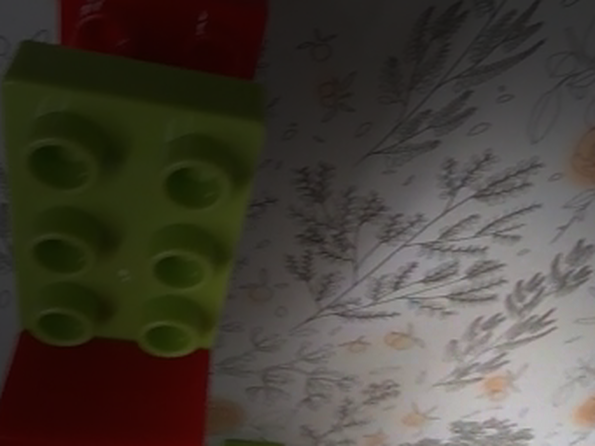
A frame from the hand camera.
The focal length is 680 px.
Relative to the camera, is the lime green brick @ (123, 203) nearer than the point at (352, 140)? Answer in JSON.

{"estimate": true}

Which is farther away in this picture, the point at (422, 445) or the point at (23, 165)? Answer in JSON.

{"estimate": "point at (422, 445)"}

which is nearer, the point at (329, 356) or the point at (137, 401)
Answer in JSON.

{"estimate": "point at (137, 401)"}

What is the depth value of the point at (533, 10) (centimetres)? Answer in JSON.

{"estimate_cm": 18.7}

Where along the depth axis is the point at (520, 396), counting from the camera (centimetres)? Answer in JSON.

{"estimate_cm": 32.9}

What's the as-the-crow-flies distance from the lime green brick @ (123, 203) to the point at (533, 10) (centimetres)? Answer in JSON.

{"estimate_cm": 14.3}

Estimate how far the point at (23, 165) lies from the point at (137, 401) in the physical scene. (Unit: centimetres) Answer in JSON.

{"estimate_cm": 4.1}

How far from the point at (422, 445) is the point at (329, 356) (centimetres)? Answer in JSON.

{"estimate_cm": 9.9}

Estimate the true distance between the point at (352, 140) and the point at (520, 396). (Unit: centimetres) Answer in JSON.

{"estimate_cm": 18.2}

